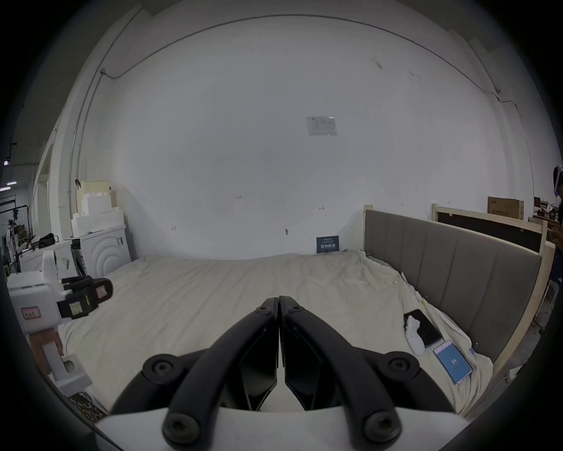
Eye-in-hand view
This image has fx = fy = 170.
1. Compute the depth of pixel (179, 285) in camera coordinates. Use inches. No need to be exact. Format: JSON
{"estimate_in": 31}
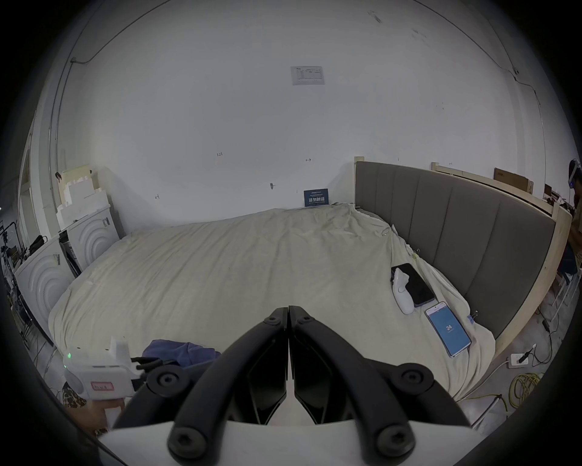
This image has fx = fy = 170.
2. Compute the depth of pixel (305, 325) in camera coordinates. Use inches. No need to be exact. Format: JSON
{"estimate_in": 3}
